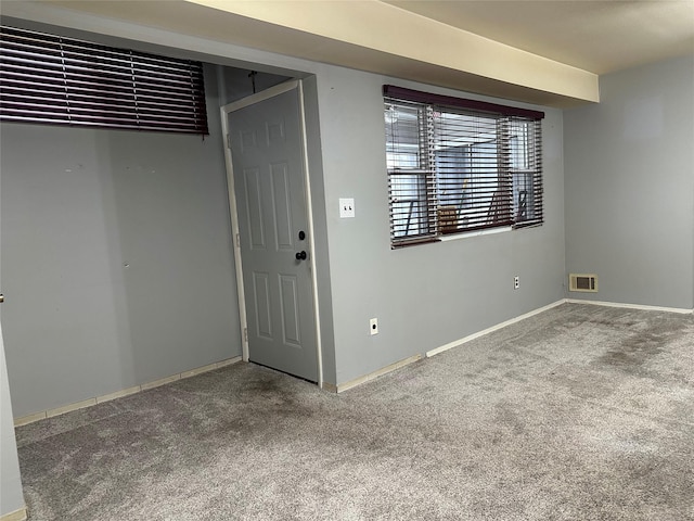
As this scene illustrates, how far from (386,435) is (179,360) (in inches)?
69.7

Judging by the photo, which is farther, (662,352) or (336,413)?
(662,352)

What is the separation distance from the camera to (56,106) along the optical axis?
2941 millimetres

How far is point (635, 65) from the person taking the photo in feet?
14.7

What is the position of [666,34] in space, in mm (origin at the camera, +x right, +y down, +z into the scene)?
(2308, -1634, 3576)

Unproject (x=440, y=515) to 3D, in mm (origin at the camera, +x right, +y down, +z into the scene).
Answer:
(356, 965, 1878)

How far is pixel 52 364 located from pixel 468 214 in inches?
126

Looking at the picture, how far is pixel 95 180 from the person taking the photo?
10.4 feet

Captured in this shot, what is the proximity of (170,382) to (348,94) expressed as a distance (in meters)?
2.33

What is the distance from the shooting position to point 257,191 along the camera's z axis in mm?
3598

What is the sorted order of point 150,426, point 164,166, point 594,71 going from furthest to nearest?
point 594,71 > point 164,166 > point 150,426

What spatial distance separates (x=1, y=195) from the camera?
281 cm

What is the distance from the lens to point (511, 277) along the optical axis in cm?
457

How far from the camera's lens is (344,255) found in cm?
320

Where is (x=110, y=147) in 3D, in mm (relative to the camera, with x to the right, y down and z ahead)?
(-1540, -736, 3215)

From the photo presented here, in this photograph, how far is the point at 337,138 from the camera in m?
3.14

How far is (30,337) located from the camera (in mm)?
2938

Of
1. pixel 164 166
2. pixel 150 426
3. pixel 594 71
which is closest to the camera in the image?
pixel 150 426

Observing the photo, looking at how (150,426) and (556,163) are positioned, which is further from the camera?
(556,163)

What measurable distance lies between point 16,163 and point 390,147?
2.32 m

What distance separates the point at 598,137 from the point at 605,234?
0.97 metres

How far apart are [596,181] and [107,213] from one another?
175 inches

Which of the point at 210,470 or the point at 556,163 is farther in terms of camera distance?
the point at 556,163
